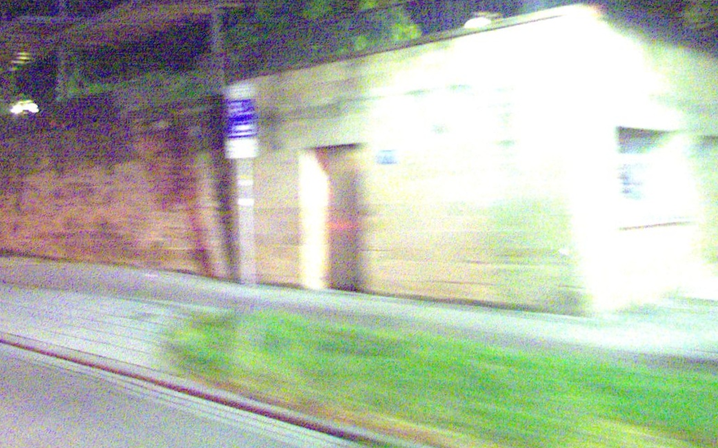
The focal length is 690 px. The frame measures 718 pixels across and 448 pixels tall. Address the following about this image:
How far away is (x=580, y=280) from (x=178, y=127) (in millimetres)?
7629

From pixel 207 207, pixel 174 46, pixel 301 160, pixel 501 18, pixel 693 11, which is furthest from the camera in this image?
pixel 174 46

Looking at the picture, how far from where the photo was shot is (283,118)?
10830 mm

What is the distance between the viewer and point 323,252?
10.8m

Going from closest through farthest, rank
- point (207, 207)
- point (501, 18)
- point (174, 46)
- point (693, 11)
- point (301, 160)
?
point (501, 18)
point (301, 160)
point (207, 207)
point (693, 11)
point (174, 46)

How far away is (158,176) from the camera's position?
1281 centimetres

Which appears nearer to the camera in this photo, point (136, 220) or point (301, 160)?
point (301, 160)

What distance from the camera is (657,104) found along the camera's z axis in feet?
32.8

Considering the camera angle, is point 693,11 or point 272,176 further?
point 693,11

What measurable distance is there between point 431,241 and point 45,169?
9806 millimetres

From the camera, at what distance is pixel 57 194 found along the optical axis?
14.6m

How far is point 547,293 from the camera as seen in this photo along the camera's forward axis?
8.55 metres

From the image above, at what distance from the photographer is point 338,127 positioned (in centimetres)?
1024

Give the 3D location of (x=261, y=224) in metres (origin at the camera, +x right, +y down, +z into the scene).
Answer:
(-1.59, 0.00, 11.10)

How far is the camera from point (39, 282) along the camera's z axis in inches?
440

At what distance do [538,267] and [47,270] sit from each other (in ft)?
29.9

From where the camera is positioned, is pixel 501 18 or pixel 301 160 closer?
pixel 501 18

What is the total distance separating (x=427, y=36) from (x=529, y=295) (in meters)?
3.56

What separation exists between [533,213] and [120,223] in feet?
27.3

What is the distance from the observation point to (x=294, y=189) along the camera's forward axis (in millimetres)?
10732

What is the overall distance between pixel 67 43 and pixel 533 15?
14801 millimetres

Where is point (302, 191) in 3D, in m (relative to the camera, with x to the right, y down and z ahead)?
(-0.90, -0.50, 10.66)

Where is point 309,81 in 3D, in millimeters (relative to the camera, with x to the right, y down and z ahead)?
(-782, -2152, 10559)
